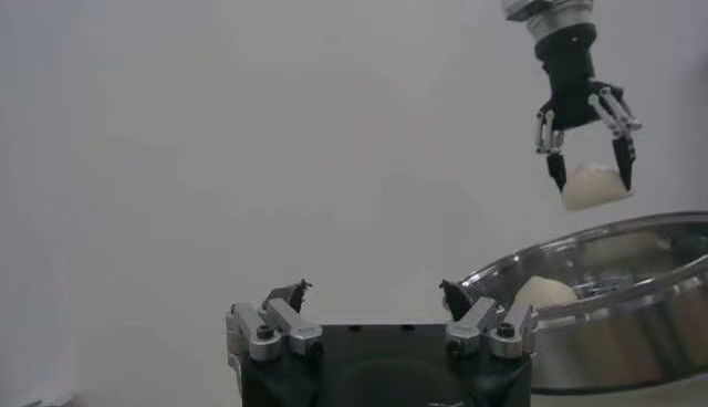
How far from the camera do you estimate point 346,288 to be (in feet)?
2.20

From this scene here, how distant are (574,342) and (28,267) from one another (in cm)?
78.4

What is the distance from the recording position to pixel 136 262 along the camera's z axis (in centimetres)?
62.5

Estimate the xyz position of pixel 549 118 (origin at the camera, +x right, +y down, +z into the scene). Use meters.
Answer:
(0.236, -0.105, 0.440)

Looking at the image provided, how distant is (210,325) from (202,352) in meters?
0.05

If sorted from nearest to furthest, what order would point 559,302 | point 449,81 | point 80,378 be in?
1. point 559,302
2. point 80,378
3. point 449,81

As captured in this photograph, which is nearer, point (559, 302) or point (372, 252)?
point (559, 302)

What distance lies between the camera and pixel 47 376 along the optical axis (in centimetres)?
58.6

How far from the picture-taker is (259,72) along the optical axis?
2.245 feet

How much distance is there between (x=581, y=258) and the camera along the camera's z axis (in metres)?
0.49

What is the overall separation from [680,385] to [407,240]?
45.5 centimetres

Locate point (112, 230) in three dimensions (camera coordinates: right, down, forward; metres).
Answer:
(-0.421, 0.044, 0.623)

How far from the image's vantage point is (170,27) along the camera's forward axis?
66.5 cm

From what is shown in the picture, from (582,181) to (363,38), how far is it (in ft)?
1.66

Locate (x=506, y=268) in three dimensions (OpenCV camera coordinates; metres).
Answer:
(0.213, 0.089, 0.514)

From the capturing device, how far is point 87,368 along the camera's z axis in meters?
0.59

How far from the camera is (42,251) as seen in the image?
0.60m

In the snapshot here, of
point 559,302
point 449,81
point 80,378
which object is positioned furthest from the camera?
point 449,81

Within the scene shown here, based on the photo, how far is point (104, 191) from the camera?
24.66 inches

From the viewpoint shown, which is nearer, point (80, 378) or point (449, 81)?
point (80, 378)

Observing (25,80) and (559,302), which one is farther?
(25,80)

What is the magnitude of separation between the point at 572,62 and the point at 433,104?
1.120ft

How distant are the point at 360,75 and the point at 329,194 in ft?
0.80
